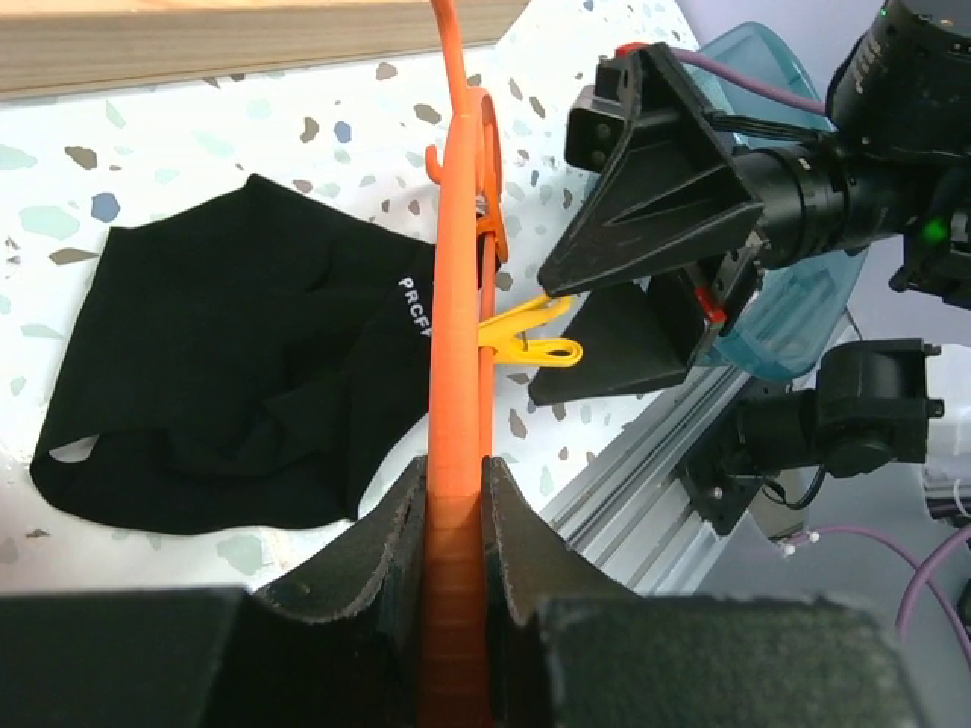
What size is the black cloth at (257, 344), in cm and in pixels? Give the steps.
True size ~ 18.7 cm
Edges: (195, 532), (307, 198)
Size in the image = sqrt((307 - 195)**2 + (532 - 198)**2) = 352 px
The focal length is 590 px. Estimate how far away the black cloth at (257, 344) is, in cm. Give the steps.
Distance = focal length * true size / size in the image = 590 * 18.7 / 352 = 31.3 cm
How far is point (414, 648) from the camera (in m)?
0.09
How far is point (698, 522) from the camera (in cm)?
46.3
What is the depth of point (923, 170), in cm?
26.8
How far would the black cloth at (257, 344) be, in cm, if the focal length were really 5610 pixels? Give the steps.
Distance = focal length * true size / size in the image = 5610 * 18.7 / 352 = 298.0 cm
